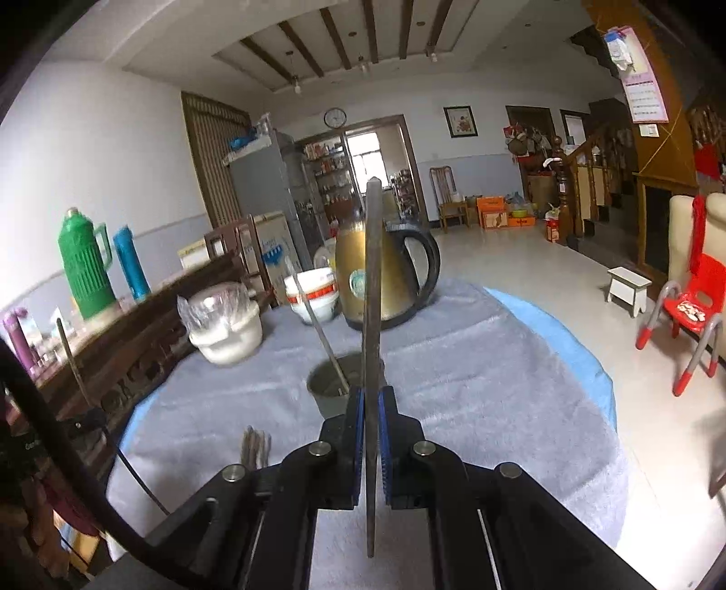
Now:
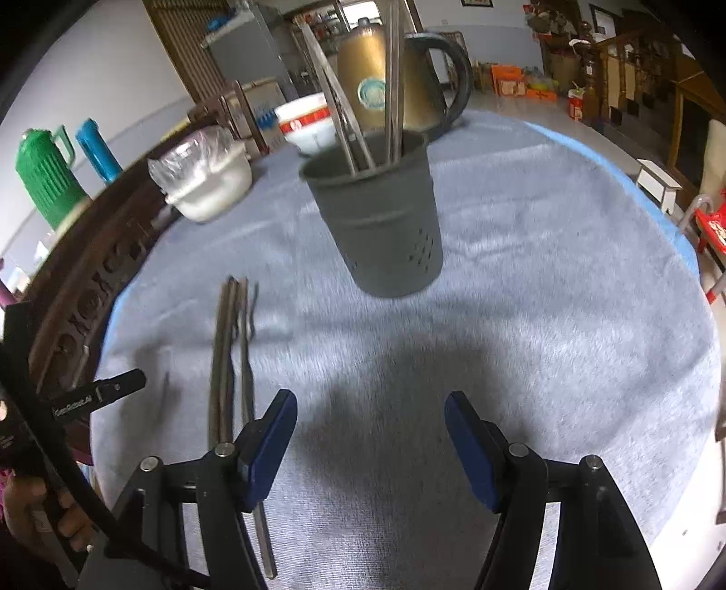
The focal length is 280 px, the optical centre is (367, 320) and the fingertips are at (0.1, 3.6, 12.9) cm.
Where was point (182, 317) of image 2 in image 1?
[206, 445]
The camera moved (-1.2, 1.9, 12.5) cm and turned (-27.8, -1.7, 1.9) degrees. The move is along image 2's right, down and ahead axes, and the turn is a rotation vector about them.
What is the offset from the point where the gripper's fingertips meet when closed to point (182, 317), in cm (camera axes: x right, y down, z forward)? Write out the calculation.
Match in image 1: (206, 445)
Lens distortion: noticeable, but triangulation still works here
Without the rotation = (206, 445) rotated by (27.8, 1.7, -1.9) degrees = (232, 305)
Shift in x = 232 − 182 = 50 px
Pixels from centre = 232 − 367 = -135 px
Depth = (focal length × move right − pixels from centre × move ahead) / shift = (280 × (-1.2) − (-135) × 12.5) / 50 = (-336 − (-1687.5)) / 50 = 1351.5 / 50 = 27.0 cm
Right of the camera ≈ -21.2 cm
Down from the camera ≈ -0.4 cm
From the fingertips = (right, down, depth) − fingertips = (-21.2, -0.4, 27.0) − (0.1, 3.6, 12.9) = (-21.3, -4.0, 14.1) cm
Between the fingers? no
